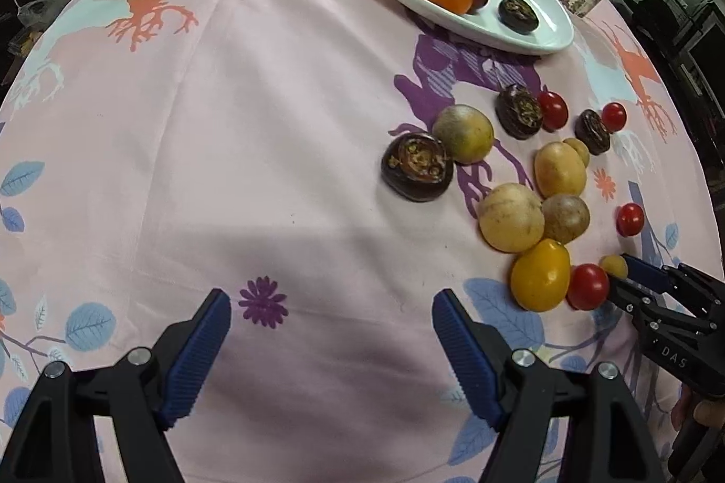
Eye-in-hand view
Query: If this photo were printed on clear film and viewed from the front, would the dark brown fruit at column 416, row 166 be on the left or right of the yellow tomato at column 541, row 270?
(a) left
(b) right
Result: a
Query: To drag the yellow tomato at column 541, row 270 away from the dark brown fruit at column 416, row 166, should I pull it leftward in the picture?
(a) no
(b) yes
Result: a
